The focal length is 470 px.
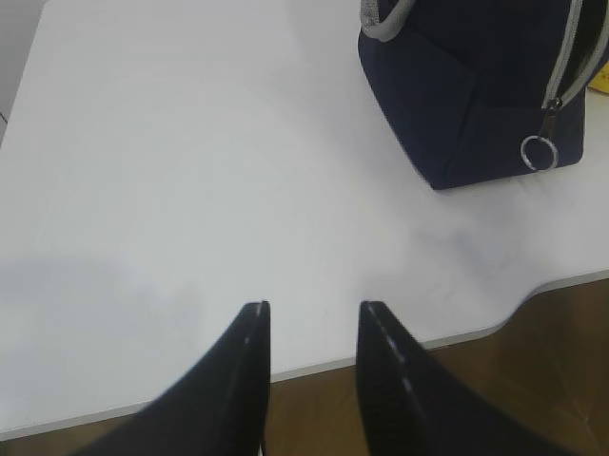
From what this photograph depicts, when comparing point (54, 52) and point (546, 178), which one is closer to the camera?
point (546, 178)

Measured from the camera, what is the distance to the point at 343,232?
16.10 inches

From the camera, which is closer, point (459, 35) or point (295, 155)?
point (459, 35)

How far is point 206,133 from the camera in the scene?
49.4 cm

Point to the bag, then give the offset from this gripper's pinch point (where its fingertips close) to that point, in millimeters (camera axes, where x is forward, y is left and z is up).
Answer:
[476,86], offset (205, -116, 122)

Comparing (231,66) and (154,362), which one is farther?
(231,66)

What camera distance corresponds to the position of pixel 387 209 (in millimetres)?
419

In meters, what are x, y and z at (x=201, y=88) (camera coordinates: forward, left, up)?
(0.536, 0.117, 0.141)

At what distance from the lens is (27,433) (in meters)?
0.340

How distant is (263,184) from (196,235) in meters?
0.079

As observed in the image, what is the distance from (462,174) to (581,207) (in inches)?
4.16

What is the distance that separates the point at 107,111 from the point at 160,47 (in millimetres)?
119

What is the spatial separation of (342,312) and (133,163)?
0.263 metres

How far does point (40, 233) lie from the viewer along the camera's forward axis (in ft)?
1.430

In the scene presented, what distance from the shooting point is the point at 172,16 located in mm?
626

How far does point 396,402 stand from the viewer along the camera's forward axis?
0.079 metres

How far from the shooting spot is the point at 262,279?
389mm

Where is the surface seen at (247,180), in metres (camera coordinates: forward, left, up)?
(0.452, 0.054, 0.031)
